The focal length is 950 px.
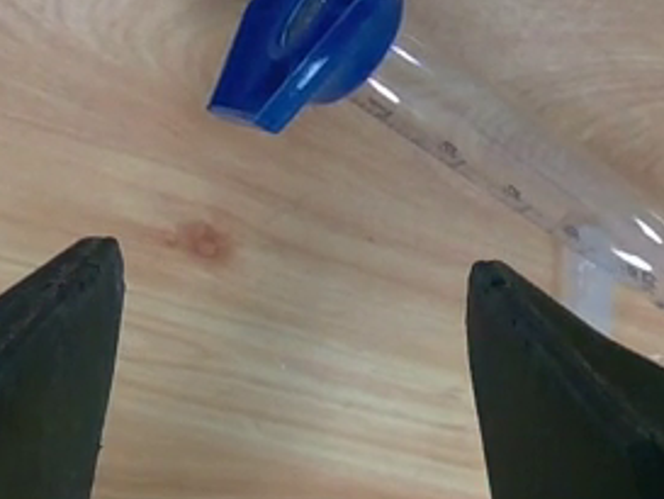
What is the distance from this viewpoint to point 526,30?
0.692ft

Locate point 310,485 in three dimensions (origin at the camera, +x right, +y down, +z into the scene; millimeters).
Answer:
(-7, 69, 289)

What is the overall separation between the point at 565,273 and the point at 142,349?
11.4cm

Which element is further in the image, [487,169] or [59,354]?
[487,169]

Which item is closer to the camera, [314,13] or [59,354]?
[59,354]

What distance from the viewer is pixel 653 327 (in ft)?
0.85

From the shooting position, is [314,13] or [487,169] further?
[487,169]

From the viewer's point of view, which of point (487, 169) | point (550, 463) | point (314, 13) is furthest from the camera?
point (487, 169)

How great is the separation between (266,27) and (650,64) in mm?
93

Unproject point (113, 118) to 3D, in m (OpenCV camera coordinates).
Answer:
(-0.052, -0.031, 0.220)

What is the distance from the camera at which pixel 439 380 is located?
26.7cm

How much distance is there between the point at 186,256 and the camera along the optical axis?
0.24 m

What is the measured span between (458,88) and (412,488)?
5.08 inches

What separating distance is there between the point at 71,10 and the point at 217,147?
1.82 inches

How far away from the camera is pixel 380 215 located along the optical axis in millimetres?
237

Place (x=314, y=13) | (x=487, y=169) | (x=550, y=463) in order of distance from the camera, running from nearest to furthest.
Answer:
1. (x=550, y=463)
2. (x=314, y=13)
3. (x=487, y=169)

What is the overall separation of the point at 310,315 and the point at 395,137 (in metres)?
0.06

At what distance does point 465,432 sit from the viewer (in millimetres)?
278

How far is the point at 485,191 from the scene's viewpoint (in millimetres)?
234

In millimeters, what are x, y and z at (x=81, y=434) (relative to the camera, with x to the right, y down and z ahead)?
(-33, 24, 127)

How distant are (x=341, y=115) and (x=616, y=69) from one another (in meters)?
0.06

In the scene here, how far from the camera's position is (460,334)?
0.26 metres

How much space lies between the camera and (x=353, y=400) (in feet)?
0.89
